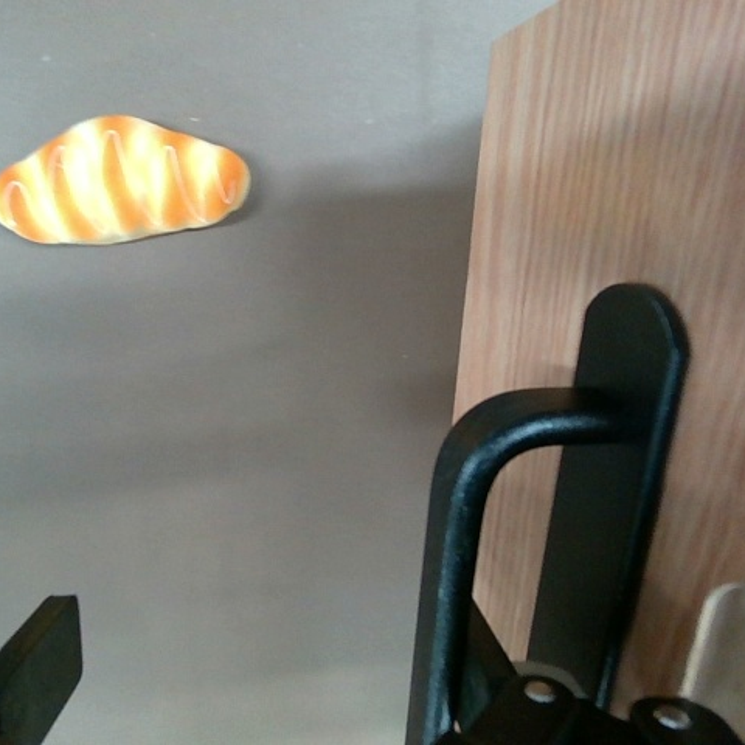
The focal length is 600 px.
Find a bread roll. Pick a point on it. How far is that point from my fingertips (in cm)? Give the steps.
Where the fingertips would meet: pixel (253, 574), depth: about 16.3 cm
Bread roll: pixel (118, 180), depth: about 30.4 cm
Ahead = object depth - fingertip depth = 30.4 - 16.3 = 14.1 cm
Right of the fingertips: about -7.9 cm
Down from the fingertips: about -15.4 cm
Total distance = sqrt(ahead^2 + right^2 + down^2) = sqrt(14.1^2 + (-7.9)^2 + (-15.4)^2) = 22.3 cm
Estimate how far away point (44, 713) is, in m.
0.127
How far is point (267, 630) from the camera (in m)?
0.440
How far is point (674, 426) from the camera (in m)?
0.115
